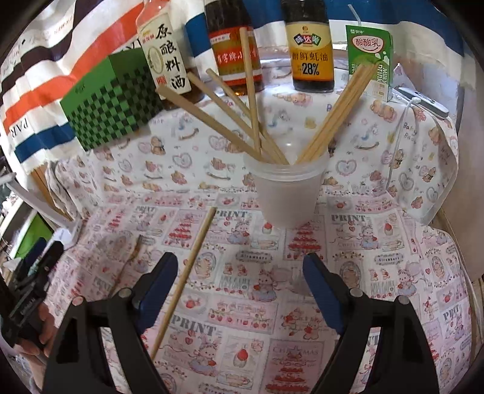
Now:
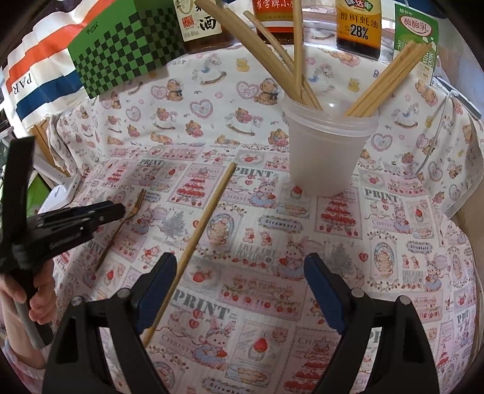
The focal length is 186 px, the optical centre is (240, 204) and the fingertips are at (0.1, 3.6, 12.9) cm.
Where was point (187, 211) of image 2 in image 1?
[178, 252]
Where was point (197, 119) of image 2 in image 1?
[180, 169]
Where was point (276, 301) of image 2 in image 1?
[253, 319]
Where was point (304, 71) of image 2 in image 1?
[263, 120]
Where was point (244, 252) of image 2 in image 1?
[224, 282]
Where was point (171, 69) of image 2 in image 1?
[152, 127]
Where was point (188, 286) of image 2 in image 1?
[183, 312]
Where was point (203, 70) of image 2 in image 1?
[179, 128]
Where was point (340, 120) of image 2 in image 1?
[293, 168]
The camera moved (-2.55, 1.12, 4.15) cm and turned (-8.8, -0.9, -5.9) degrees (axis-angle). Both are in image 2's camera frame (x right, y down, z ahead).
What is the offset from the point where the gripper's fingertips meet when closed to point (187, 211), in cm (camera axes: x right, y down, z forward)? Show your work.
In image 1: (178, 252)
Lens distortion: small
Corrected for the turn = (178, 252) rotated by (8.8, 0.9, 5.9) degrees = (180, 216)
Parallax in x = 180 - 187 = -7 px, too small to triangulate
Estimated depth ≈ 20.6 cm
Right of the camera ≈ -6.1 cm
Down from the camera ≈ 0.8 cm
From the fingertips = (right, down, depth) - fingertips = (-6.1, 0.8, 20.6) - (0.1, 3.6, 12.9) = (-6.2, -2.8, 7.7) cm
Would the fingertips close on that exact spot? no
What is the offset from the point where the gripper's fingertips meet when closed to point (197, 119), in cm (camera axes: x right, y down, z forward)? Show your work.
In image 1: (180, 169)
Lens distortion: too large to triangulate
Estimated depth ≈ 25.1 cm
Right of the camera ≈ -6.5 cm
Down from the camera ≈ -12.7 cm
From the fingertips = (right, down, depth) - fingertips = (-6.5, -12.7, 25.1) - (0.1, 3.6, 12.9) = (-6.6, -16.3, 12.2) cm
Would the fingertips close on that exact spot? no
